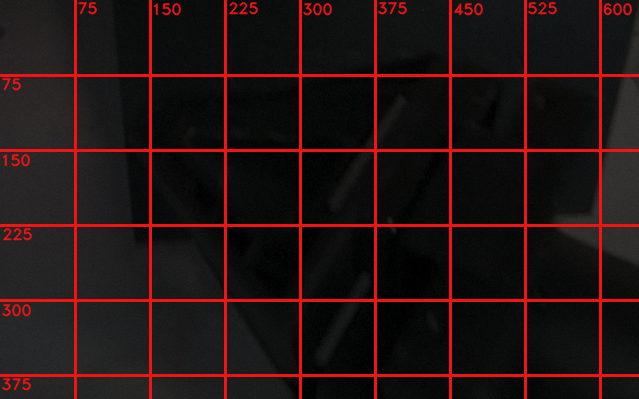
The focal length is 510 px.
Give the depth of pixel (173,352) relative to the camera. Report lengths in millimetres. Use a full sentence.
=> The depth of pixel (173,352) is 201 mm.
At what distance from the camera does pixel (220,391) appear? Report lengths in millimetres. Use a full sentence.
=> Along the camera's viewing axis, pixel (220,391) is 213 mm out.
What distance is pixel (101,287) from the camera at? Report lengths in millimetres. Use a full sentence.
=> Relative to the camera, pixel (101,287) sits at a depth of 186 mm.
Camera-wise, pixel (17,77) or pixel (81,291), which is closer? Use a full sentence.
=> Pixel (17,77) and pixel (81,291) differ in depth, and the closer of them is pixel (17,77).
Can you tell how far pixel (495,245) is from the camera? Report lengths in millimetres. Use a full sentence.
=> Along the camera's viewing axis, pixel (495,245) is 81 mm out.
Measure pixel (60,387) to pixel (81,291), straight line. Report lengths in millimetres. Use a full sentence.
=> The estimated distance from pixel (81,291) to pixel (60,387) is 39 mm.
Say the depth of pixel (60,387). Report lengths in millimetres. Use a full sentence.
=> From the viewpoint of this photo, pixel (60,387) is 198 mm away.
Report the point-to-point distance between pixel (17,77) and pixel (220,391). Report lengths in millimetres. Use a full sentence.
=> The segment joining pixel (17,77) and pixel (220,391) has a length of 131 mm.
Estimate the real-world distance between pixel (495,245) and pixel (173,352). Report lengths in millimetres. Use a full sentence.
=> The Euclidean distance from pixel (495,245) to pixel (173,352) measures 154 mm.
